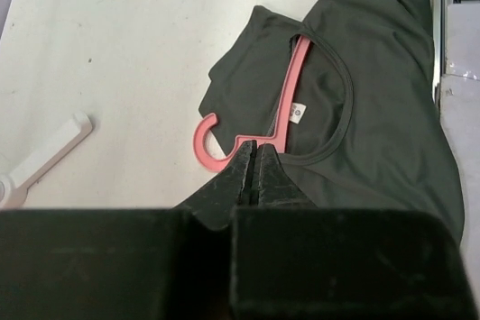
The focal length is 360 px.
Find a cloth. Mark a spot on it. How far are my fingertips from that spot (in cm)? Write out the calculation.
Where the fingertips would meet: at (259, 151), depth ≈ 14.9 cm
Cloth: at (367, 146), depth ≈ 40.4 cm
Forward = object depth − fingertip depth = 40.4 − 14.9 = 25.5 cm
Right of the fingertips ≈ 11.4 cm
Down from the fingertips ≈ 2.3 cm
Straight-line distance = √(forward² + right² + down²) = √(25.5² + 11.4² + 2.3²) = 28.0 cm
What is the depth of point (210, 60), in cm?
51.2
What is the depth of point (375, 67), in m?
0.421
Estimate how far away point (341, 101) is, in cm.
43.6
